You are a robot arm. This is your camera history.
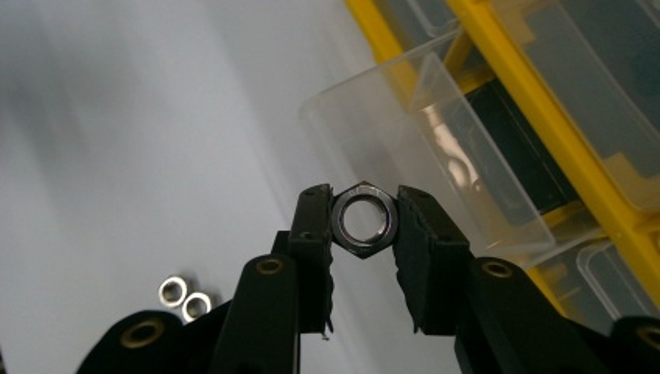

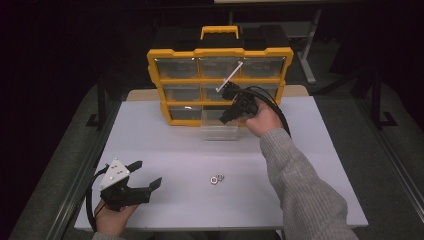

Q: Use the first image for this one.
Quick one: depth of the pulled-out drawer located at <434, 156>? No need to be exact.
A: 27 cm
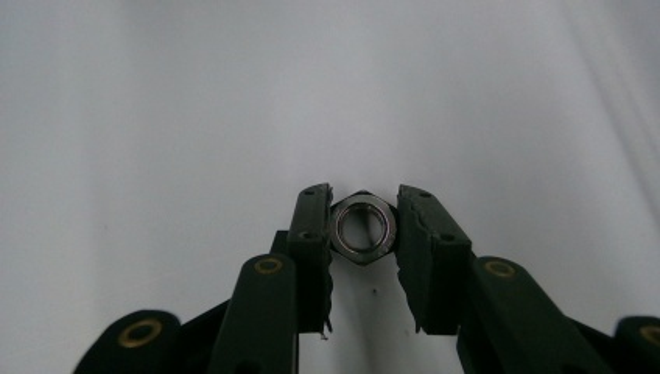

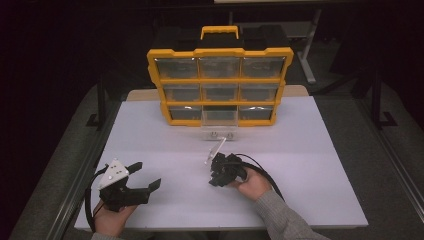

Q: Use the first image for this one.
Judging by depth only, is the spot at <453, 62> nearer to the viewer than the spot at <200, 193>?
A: yes
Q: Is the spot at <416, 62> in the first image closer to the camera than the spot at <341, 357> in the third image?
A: no
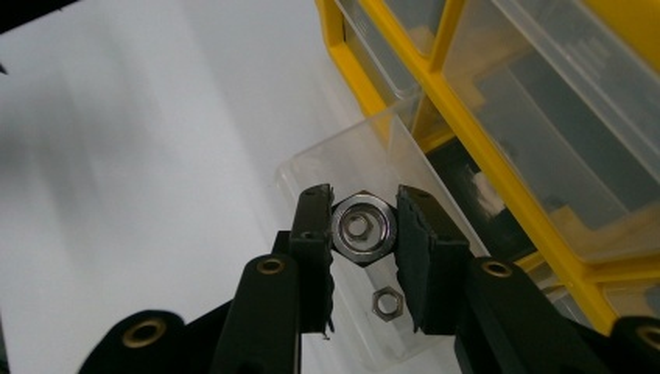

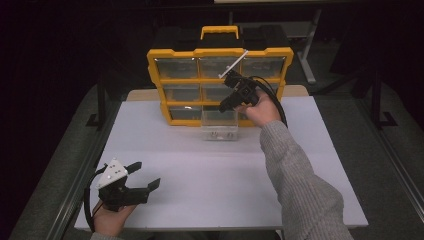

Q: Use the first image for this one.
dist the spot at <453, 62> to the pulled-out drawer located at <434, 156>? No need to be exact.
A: 8 cm
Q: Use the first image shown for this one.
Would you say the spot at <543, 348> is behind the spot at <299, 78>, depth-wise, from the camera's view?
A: no
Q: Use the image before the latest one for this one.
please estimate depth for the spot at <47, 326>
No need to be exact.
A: 28 cm
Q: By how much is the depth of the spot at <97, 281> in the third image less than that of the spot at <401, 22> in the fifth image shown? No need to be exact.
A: 7 cm
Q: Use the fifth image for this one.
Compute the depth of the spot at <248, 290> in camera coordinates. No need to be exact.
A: 6 cm
